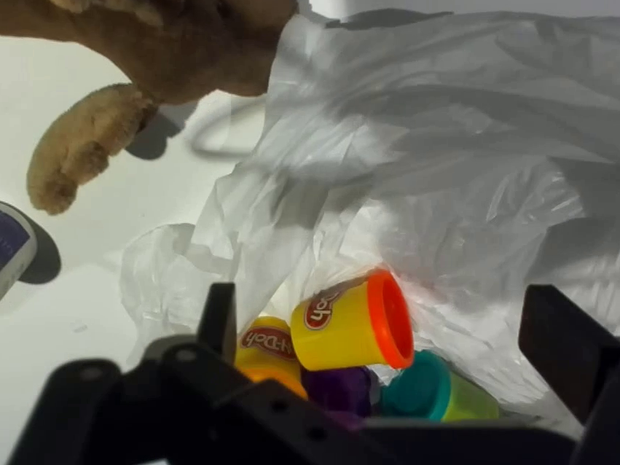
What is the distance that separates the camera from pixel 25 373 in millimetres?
361

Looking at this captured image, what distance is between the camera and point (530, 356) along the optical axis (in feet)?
0.519

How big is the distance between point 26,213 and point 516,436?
279 millimetres

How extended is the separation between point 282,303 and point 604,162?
179 millimetres

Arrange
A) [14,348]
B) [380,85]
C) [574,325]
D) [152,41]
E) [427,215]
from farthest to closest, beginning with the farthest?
[14,348]
[427,215]
[380,85]
[152,41]
[574,325]

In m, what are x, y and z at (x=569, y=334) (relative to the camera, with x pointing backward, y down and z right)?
(-0.138, 0.025, 0.065)

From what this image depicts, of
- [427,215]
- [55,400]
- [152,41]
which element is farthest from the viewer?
[427,215]

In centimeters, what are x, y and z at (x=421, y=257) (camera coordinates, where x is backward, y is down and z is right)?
(-28.9, 1.3, 5.9)

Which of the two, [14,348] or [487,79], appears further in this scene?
[14,348]

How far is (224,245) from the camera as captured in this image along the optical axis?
10.19 inches

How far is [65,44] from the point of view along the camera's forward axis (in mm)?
242

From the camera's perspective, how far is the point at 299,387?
0.286m

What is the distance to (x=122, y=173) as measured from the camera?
0.904ft

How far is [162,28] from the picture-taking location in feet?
0.587

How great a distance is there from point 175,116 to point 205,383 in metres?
0.183

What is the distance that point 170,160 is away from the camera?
271mm

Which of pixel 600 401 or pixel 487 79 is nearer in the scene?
pixel 600 401

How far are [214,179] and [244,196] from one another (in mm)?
44

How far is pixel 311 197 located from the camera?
0.254m

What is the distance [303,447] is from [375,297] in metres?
0.196

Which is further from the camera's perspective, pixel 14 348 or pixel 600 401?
pixel 14 348

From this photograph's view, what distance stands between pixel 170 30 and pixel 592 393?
0.164m

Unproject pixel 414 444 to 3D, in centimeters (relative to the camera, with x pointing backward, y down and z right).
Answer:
(-9.2, 3.6, 1.8)
